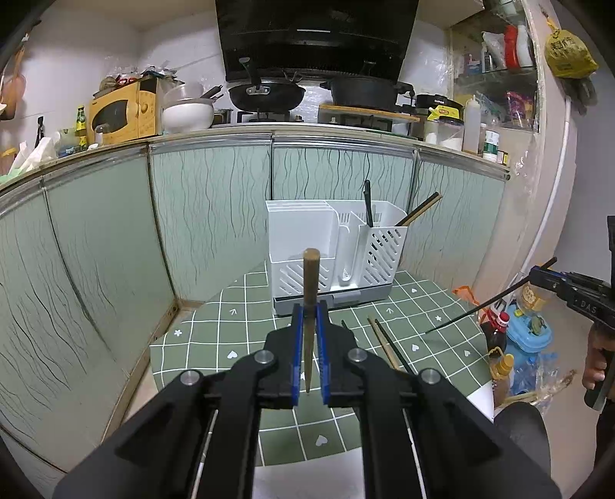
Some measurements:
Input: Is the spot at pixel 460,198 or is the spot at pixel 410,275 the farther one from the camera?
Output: The spot at pixel 460,198.
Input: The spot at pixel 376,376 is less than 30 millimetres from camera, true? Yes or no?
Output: No.
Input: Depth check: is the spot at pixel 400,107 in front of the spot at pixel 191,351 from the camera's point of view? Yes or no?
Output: No.
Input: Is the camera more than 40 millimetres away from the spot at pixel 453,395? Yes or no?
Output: Yes.
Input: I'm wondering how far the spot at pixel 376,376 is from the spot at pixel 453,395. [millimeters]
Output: ~27 millimetres.
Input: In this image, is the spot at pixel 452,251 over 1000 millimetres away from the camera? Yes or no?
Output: No.
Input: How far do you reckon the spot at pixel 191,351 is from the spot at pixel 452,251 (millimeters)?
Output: ~897 millimetres.
